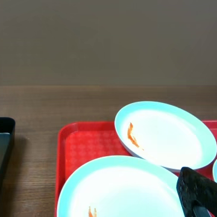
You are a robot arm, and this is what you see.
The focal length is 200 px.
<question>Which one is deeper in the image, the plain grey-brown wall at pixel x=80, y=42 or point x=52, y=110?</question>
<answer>plain grey-brown wall at pixel x=80, y=42</answer>
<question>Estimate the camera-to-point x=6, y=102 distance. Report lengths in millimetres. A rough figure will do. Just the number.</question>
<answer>478</answer>
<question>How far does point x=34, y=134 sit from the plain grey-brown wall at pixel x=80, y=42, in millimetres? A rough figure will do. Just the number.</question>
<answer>306</answer>
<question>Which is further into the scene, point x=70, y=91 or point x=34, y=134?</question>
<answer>point x=70, y=91</answer>
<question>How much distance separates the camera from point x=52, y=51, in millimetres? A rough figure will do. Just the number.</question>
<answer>549</answer>
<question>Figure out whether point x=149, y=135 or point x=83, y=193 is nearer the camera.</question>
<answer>point x=83, y=193</answer>
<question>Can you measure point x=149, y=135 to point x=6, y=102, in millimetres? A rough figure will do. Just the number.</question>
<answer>358</answer>
